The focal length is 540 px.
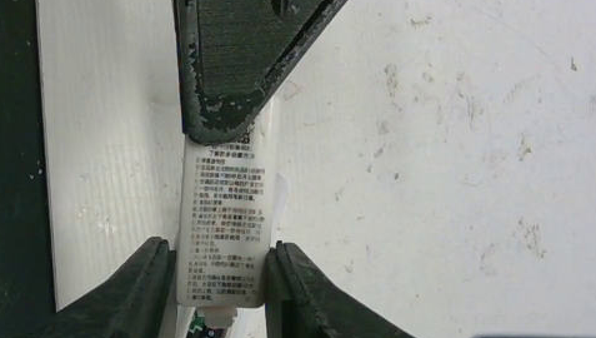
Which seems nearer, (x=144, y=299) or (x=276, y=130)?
(x=144, y=299)

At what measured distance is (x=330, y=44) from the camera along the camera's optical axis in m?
0.36

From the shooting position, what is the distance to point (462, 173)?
1.332ft

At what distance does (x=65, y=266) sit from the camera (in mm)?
261

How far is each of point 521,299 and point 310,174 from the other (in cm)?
20.5

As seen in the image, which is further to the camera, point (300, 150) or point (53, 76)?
point (300, 150)

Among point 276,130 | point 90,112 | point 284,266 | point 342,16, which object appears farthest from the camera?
point 342,16

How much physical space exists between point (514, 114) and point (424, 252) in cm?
13.9

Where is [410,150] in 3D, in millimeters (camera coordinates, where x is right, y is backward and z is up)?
(75, -383, 12)

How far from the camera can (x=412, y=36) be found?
15.44 inches

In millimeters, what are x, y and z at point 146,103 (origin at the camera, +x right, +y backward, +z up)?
(-83, -290, 36)

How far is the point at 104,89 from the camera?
0.28m

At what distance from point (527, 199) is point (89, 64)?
33.7 centimetres

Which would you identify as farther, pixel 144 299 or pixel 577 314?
pixel 577 314

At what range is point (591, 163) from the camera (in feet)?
1.59

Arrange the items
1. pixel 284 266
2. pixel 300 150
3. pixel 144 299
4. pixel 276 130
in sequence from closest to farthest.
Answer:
pixel 144 299 → pixel 284 266 → pixel 276 130 → pixel 300 150

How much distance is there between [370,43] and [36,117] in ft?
0.72

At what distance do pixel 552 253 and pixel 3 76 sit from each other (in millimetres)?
412

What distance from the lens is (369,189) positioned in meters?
0.36

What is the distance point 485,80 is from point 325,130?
0.493ft

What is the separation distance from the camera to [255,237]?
5.40 inches

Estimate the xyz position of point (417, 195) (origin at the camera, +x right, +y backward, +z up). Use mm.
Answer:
(80, -383, -19)

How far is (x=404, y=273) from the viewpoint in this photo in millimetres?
371
